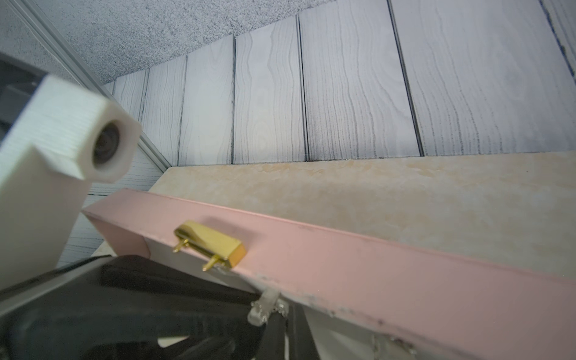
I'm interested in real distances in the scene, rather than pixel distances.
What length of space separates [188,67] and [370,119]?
37.6cm

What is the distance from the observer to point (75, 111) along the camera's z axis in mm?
68

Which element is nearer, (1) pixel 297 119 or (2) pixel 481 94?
(2) pixel 481 94

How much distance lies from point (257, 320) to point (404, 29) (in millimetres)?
368

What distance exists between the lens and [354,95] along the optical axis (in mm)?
348

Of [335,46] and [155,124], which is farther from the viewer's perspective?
[155,124]

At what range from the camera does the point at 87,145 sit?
0.07 metres

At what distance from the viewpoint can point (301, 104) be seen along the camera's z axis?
0.39m

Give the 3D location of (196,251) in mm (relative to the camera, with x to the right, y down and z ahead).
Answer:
(-37, 27, 81)

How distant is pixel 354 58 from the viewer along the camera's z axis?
331 mm

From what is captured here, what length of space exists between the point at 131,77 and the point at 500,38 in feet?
2.21

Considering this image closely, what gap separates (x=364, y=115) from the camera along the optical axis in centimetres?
35.4

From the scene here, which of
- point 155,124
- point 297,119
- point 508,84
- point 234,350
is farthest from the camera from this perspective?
point 155,124

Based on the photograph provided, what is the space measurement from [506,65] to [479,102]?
1.66 inches

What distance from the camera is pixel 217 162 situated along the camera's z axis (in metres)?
0.56

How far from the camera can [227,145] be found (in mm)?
511

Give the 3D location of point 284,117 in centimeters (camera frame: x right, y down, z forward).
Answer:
(-0.7, -11.3, 41.2)
